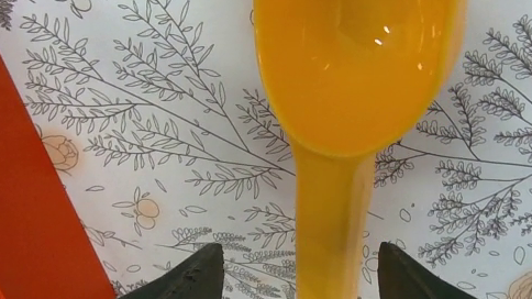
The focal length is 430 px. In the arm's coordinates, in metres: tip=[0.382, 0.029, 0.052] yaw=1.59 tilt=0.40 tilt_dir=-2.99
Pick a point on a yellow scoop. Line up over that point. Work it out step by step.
Yellow scoop: at (328, 40)
Where the gripper would land: (302, 239)
Gap right in the image ≈ 0.007 m
Gap up in the image ≈ 0.070 m
Image right, in the arm's axes = (cos(yaw), sin(yaw)) = (cos(1.59), sin(1.59)) = (-0.019, 1.000)
Image up, in the arm's axes = (-sin(yaw), cos(yaw)) = (-1.000, -0.019)
Move = gap right × image right + gap up × image up = 0.007 × (-0.019, 1.000) + 0.070 × (-1.000, -0.019) = (-0.070, 0.006) m
New position = tip + move = (0.382, 0.029) + (-0.070, 0.006) = (0.312, 0.035) m
Length of the move = √((-0.070)² + 0.006²) = 0.070 m
Already lined up (within 0.02 m)? 0.070 ≥ 0.02, so no
